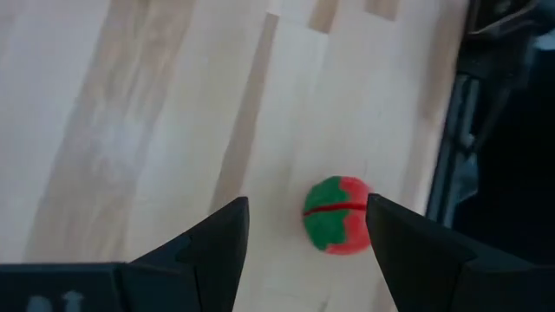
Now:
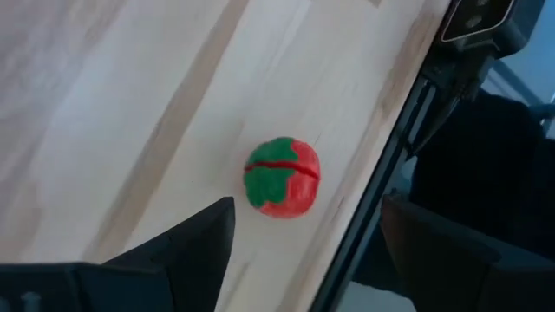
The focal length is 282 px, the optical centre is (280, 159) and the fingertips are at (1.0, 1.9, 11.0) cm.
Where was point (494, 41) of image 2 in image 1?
[533, 20]
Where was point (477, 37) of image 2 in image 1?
[512, 21]
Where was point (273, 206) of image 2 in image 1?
[337, 247]
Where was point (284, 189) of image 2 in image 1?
[342, 230]
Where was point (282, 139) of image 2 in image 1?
[331, 180]
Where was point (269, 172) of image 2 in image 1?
[325, 215]
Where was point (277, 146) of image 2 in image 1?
[327, 188]
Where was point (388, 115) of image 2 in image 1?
[433, 122]
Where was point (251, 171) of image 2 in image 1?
[310, 216]
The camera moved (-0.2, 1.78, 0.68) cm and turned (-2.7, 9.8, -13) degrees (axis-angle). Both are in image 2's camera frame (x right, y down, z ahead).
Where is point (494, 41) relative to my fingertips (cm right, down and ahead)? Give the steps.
Match in image 1: (533, 20)
Lens distortion: small
Without the rotation = (533, 20) rotated by (2.7, -9.8, 13) degrees = (483, 72)
Disparity in y = 72 − 41 = 31 px
Pixels from centre = 72 − 159 = -87 px
Depth = (focal length × move down − pixels from centre × move ahead) / disparity = (282 × 1.78 − (-87) × 0.68) / 31 = (501.96 − (-59.16)) / 31 = 561.12 / 31 = 18.1 cm
Right of the camera ≈ 13.9 cm
Down from the camera ≈ -7.7 cm
Offset = (right, down, depth) − fingertips = (13.9, -7.7, 18.1) − (1.0, 1.9, 11.0) = (12.9, -9.6, 7.1) cm
Is that point where the fingertips would close? no
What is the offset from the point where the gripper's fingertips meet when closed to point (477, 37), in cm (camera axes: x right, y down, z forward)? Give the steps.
Match in image 1: (512, 21)
Lens distortion: small
Without the rotation = (512, 21) rotated by (2.7, -9.8, 13) degrees = (467, 68)
Disparity in y = 68 − 37 = 31 px
Pixels from centre = 68 − 159 = -91 px
Depth = (focal length × move down − pixels from centre × move ahead) / disparity = (282 × 1.78 − (-91) × 0.68) / 31 = (501.96 − (-61.88)) / 31 = 563.84 / 31 = 18.2 cm
Right of the camera ≈ 12.9 cm
Down from the camera ≈ -8.0 cm
Offset = (right, down, depth) − fingertips = (12.9, -8.0, 18.2) − (1.0, 1.9, 11.0) = (11.9, -9.9, 7.2) cm
Is that point where the fingertips would close? no
